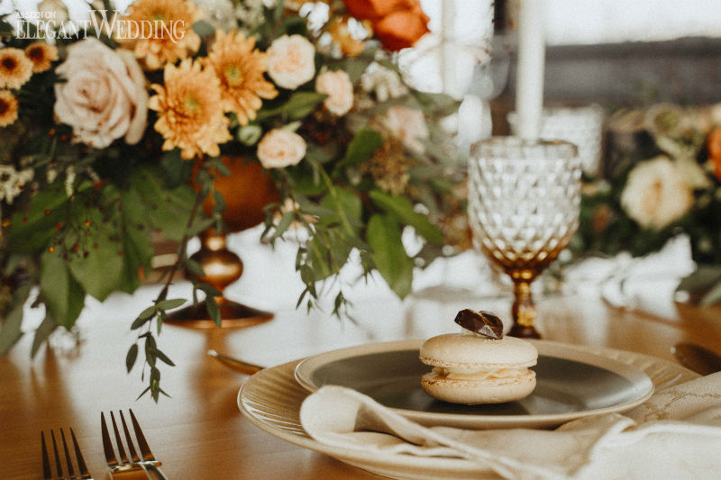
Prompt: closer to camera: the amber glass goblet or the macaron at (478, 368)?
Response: macaron

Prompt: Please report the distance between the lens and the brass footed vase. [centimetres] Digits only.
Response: 98.1

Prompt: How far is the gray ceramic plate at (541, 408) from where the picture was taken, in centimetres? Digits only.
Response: 60.5

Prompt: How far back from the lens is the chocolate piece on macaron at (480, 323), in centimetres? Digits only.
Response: 59.8

